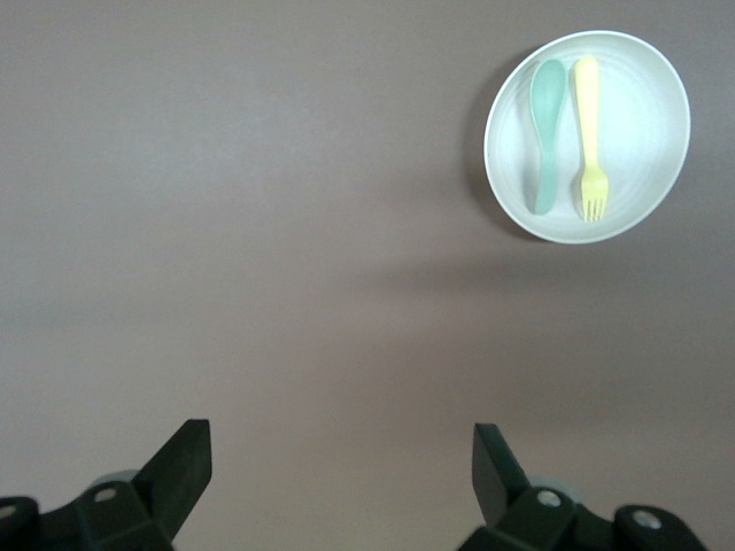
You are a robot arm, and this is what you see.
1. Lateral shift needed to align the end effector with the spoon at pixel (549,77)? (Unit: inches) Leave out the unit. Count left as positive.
-7.2
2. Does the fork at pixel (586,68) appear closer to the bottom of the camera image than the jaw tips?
no
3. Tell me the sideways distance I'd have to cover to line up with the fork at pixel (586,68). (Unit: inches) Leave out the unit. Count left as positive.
-8.7
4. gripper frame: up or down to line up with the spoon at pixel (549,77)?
up
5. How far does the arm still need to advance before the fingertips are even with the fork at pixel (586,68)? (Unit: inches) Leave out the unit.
11.4
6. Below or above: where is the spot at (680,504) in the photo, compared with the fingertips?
below
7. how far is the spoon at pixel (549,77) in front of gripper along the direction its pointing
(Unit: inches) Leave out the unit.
11.2
